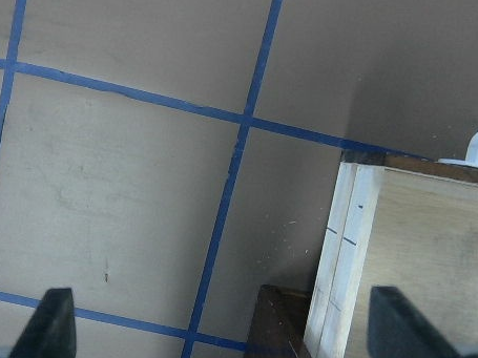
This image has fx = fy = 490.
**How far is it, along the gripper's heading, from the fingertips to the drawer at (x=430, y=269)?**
225 mm.

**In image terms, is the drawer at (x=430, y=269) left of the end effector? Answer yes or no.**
No.

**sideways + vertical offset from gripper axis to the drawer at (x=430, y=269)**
Right by 179 mm, then down by 86 mm.

